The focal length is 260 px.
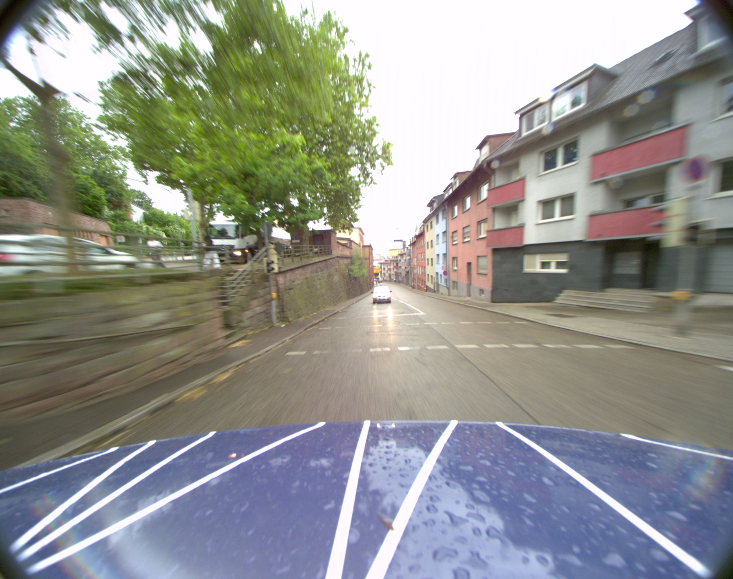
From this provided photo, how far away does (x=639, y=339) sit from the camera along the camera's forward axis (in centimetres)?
681

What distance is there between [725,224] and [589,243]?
13.2 feet

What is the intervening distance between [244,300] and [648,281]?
56.9 feet

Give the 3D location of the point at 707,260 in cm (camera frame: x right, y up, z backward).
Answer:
(1251, 116, -948)

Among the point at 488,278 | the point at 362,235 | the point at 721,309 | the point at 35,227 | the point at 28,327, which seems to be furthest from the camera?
the point at 362,235

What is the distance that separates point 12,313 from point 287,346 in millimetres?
5347

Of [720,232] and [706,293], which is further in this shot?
[706,293]

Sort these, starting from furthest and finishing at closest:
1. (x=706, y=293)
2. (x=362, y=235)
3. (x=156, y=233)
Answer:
(x=362, y=235) → (x=156, y=233) → (x=706, y=293)

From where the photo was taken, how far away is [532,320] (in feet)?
34.0

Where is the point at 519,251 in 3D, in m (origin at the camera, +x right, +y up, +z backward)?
(9.36, 2.51, -15.93)

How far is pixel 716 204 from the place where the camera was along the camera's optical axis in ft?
29.5

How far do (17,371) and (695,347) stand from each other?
38.9 feet

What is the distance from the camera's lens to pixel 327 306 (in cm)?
1941

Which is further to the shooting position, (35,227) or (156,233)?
(156,233)

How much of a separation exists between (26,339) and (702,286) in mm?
17835

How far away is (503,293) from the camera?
17.3 meters

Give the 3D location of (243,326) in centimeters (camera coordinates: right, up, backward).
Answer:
(-423, -117, -878)

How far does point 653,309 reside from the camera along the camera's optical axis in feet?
33.3

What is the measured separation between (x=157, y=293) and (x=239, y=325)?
3892 millimetres

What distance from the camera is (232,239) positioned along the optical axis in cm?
1735

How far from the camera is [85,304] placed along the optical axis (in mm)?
3663

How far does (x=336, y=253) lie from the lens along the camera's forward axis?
27.9 m

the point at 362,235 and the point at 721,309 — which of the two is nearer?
the point at 721,309
